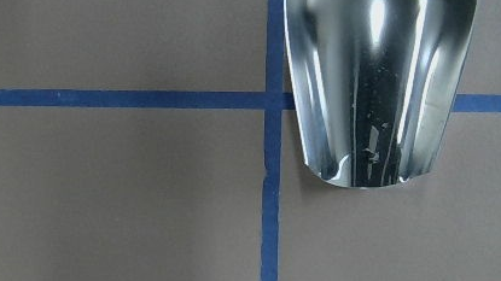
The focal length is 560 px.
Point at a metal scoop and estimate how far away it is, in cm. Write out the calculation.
Position in the image: (380, 46)
Edges: (285, 38), (470, 38)
Apparent size = 470 − 285 = 185 px
Physical size ≈ 9.3 cm
Distance from the camera = focal length × physical size ÷ apparent size = 560 × 9.3 ÷ 185 = 28.2 cm
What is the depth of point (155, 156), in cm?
32.5
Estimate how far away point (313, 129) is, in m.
0.302
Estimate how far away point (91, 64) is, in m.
0.326
